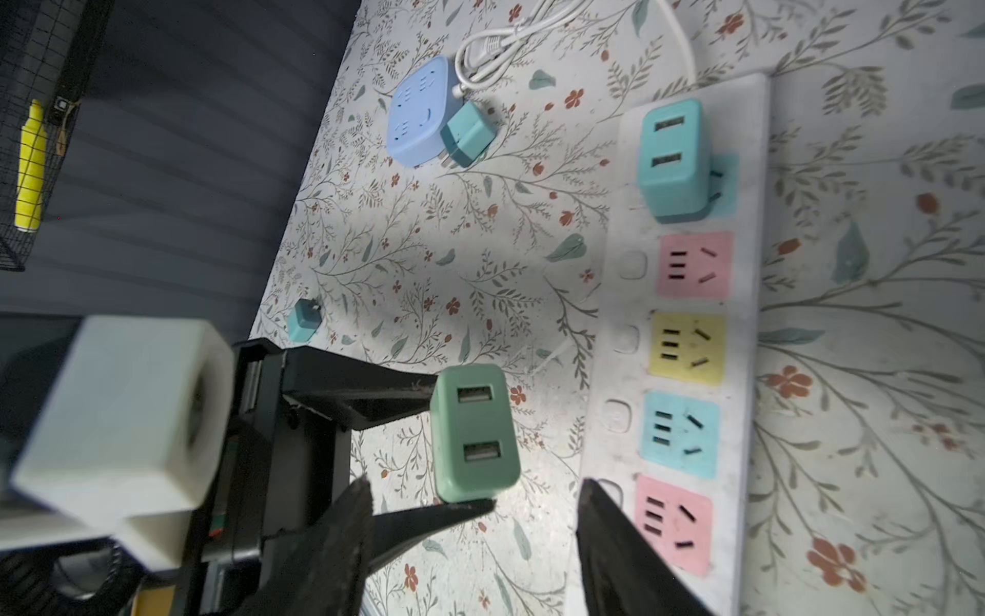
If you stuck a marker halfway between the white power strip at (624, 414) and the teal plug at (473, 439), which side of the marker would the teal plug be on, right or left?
left
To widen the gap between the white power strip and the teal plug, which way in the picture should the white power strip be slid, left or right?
right
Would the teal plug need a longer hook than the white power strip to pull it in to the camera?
no
